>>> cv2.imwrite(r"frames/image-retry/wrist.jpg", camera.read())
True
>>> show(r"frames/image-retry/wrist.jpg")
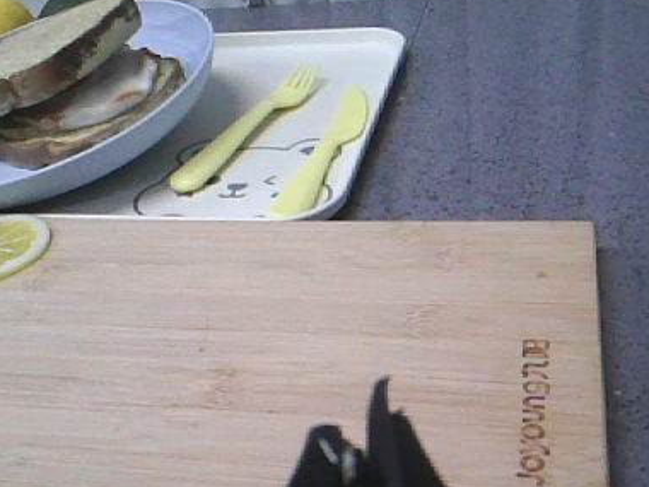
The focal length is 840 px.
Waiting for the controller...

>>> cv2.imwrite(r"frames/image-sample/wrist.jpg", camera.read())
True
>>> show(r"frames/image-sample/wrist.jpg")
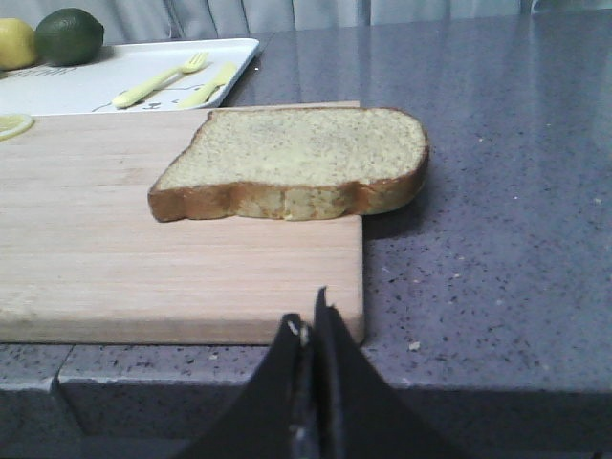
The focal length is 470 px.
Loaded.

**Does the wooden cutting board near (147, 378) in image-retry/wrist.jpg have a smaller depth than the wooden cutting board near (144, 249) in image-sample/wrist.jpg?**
no

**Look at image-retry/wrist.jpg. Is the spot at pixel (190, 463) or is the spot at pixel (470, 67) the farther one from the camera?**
the spot at pixel (470, 67)

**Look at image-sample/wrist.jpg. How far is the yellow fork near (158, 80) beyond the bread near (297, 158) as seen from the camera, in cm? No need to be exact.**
23 centimeters

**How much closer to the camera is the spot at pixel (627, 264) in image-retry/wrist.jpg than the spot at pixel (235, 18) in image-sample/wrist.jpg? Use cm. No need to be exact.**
33 centimeters

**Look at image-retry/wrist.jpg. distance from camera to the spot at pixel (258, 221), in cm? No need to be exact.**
42 centimeters

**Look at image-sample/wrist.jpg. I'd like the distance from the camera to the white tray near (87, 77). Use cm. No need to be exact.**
56 centimeters

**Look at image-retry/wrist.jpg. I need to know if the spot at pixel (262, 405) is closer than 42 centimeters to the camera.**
yes

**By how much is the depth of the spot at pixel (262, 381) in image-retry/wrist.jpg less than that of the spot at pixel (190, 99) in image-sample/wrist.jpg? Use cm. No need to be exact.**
11 centimeters

